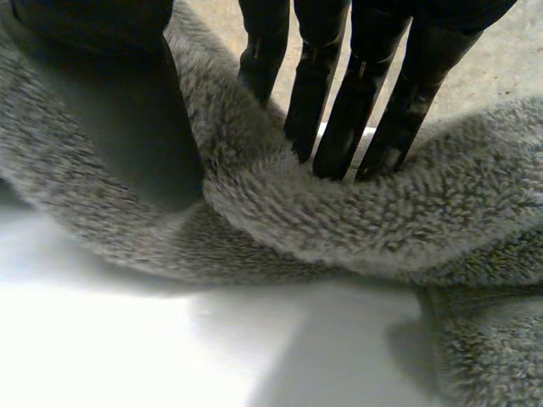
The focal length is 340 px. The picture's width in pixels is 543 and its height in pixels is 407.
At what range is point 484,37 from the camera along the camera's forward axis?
52.4cm

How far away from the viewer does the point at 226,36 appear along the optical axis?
2.454ft

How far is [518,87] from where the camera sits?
52.2 cm

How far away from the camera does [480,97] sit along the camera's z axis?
0.549 metres

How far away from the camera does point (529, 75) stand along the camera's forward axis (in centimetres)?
51.2
